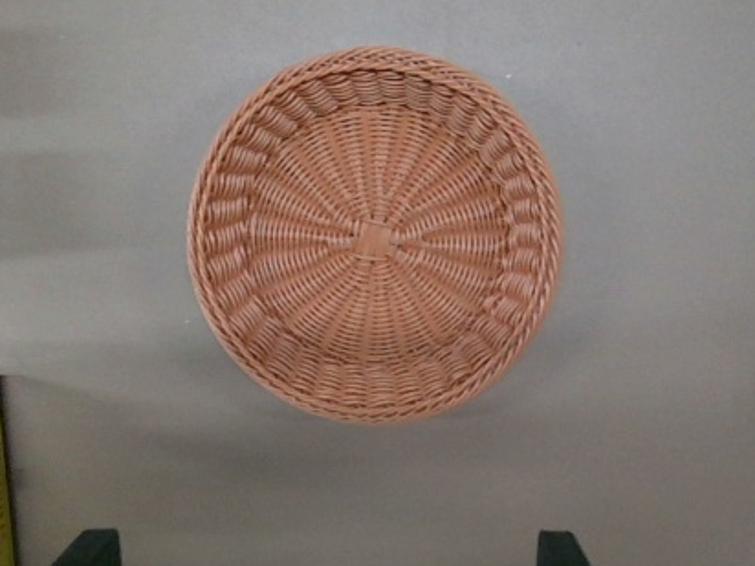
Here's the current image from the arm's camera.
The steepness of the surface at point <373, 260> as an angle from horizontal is 1 deg.
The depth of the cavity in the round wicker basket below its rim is 4.6 centimetres.
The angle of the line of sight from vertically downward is 9 deg.
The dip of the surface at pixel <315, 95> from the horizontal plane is 58 deg.
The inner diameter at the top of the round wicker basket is 27.6 centimetres.
